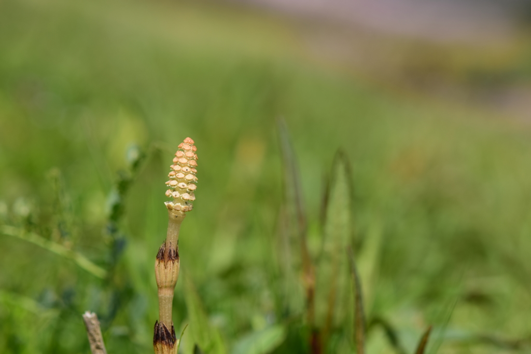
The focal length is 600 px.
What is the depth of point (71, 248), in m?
0.227
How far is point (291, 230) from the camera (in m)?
0.264
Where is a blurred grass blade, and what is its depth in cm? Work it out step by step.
Pixel: (301, 219)
Edge pixels: (281, 119), (311, 325)
Span in pixels = sqrt((311 - 281)^2 + (325 - 119)^2) = 208 px
Physical span: about 8.5 cm
Depth = focal length * physical span / span in pixels = 600 * 8.5 / 208 = 24.5 cm
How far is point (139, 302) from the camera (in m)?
0.240
